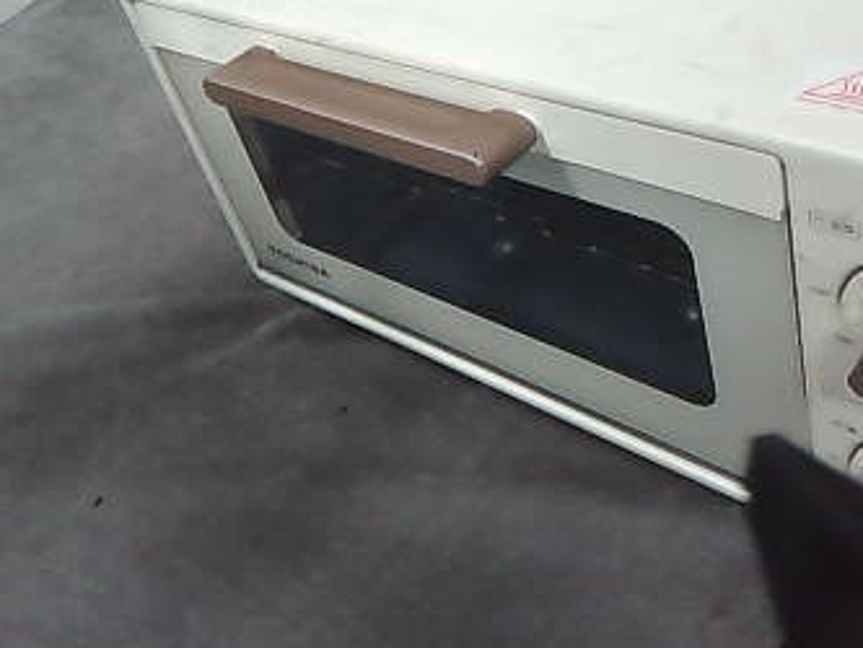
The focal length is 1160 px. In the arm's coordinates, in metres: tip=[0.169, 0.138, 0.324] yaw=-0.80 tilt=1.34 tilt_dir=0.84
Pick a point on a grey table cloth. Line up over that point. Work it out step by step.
Grey table cloth: pixel (270, 568)
Where the gripper would land: below the picture
Error right in the picture ~ -0.126 m
Error up in the picture ~ 0.229 m
Picture right, in the arm's axes = (cos(yaw), sin(yaw)) = (cos(-0.80), sin(-0.80)) = (0.697, -0.717)
Picture up, in the arm's axes = (-sin(yaw), cos(yaw)) = (0.717, 0.697)
Move = error right * picture right + error up * picture up = -0.126 * (0.697, -0.717) + 0.229 * (0.717, 0.697) = (0.076, 0.250) m
Target = tip + move = (0.169, 0.138) + (0.076, 0.250) = (0.245, 0.388) m
Length of the move = sqrt(0.076**2 + 0.250**2) = 0.261 m
Lined up to begin with (within 0.02 m)? 0.261 >= 0.02, so no
